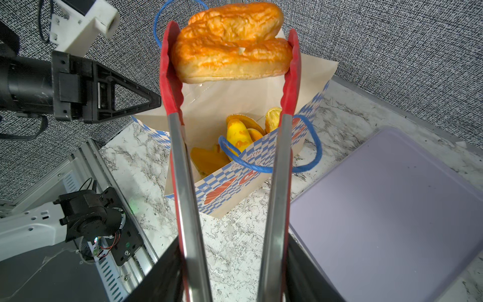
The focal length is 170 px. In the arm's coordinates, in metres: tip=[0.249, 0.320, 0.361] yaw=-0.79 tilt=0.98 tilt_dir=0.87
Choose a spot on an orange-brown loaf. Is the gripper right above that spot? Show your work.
Orange-brown loaf: at (227, 45)
Going straight down, the gripper lands at: (254, 247)
Offset right in the image ≈ -0.002 m
Offset up in the image ≈ 0.107 m
Image right, in the arm's axes = (cos(yaw), sin(yaw)) = (cos(-0.79), sin(-0.79)) = (0.704, -0.710)
Image up, in the arm's axes = (-sin(yaw), cos(yaw)) = (0.710, 0.704)
Move = offset right · image right + offset up · image up = -0.002 · (0.704, -0.710) + 0.107 · (0.710, 0.704) = (0.075, 0.077) m
Goal = tip + move = (0.249, 0.320) + (0.075, 0.077) = (0.324, 0.397) m
Distance to move = √(0.075² + 0.077²) = 0.107 m
Lined up (within 0.02 m)? 0.107 ≥ 0.02, so no
